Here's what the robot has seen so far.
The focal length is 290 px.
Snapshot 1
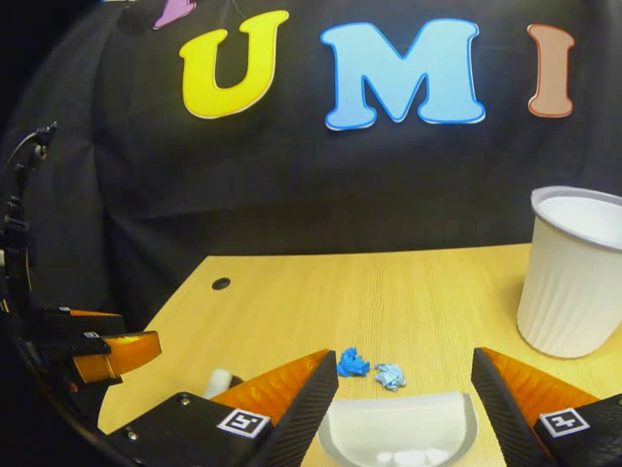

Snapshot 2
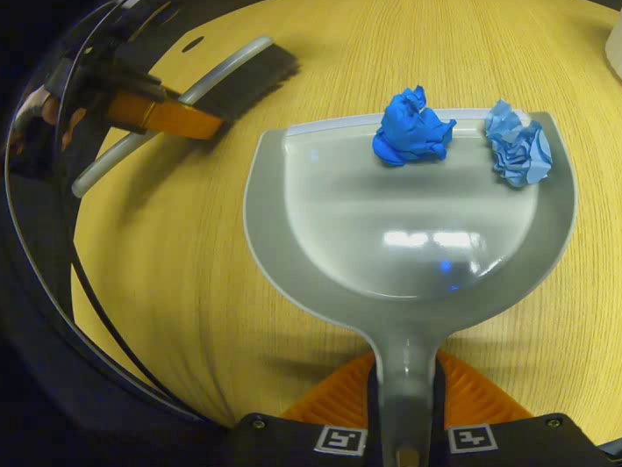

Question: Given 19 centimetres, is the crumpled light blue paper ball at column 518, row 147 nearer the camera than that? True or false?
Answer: True.

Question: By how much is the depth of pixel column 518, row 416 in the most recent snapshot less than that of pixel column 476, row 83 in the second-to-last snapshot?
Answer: 37.1 centimetres.

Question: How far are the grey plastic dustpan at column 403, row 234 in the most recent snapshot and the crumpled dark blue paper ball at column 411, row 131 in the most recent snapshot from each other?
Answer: 7.1 centimetres.

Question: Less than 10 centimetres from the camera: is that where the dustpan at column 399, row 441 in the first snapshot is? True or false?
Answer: False.

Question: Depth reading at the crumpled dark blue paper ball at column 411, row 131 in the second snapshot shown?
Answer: 14.5 centimetres.

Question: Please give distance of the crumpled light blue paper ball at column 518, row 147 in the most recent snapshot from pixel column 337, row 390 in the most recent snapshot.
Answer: 17.9 centimetres.

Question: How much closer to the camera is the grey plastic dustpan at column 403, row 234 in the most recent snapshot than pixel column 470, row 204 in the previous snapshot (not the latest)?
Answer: 39.1 centimetres.

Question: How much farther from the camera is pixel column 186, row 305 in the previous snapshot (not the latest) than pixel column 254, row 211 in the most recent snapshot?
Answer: 42.5 centimetres.

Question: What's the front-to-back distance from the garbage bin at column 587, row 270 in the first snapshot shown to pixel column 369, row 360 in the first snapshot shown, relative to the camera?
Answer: 20.7 centimetres.

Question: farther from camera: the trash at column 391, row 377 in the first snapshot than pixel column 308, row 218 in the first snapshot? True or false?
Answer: False.

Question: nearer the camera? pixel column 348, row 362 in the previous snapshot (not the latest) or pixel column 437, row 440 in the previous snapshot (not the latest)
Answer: Pixel column 437, row 440 in the previous snapshot (not the latest).

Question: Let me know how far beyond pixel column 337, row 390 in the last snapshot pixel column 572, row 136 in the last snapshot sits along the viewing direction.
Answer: 2.1 centimetres.

